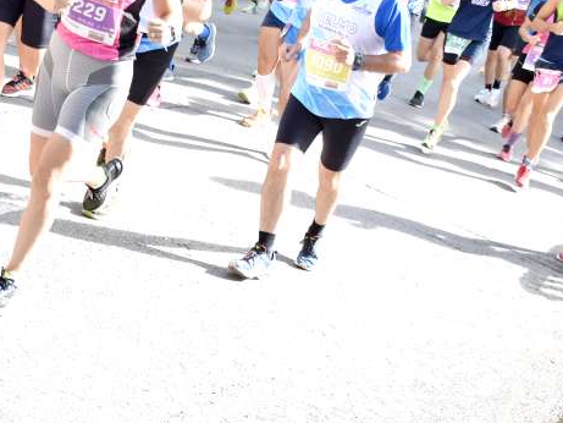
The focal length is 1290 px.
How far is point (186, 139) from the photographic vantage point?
9.86 metres

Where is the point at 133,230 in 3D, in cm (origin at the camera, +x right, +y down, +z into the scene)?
(-84, 11, 725)

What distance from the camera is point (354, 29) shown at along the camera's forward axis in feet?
23.1

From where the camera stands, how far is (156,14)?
5.92m

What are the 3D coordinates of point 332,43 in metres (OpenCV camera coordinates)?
(0.27, -0.89, 6.95)

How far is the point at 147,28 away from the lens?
5884 millimetres

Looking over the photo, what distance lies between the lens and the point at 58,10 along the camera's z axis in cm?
576

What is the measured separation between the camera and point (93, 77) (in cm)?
573

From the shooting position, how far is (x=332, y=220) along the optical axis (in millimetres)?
8878

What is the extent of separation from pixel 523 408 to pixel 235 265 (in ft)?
5.47

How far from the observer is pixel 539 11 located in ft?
43.3

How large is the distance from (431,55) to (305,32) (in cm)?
806

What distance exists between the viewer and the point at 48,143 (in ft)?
18.3

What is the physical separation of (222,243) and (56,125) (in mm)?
1936

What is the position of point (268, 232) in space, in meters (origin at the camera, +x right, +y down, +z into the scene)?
(-0.08, 0.12, 7.10)

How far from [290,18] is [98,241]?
14.0ft
